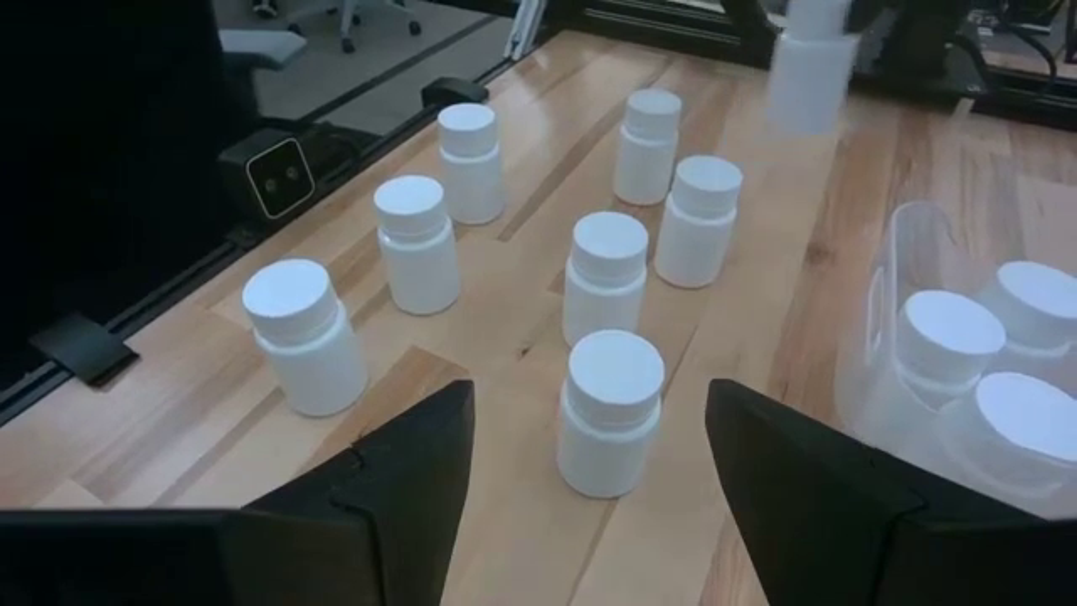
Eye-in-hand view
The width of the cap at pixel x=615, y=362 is 0.034 metres.
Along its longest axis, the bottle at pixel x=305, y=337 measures 0.077 metres.
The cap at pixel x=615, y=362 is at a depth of 0.204 metres.
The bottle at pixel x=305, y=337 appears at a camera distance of 0.231 metres.
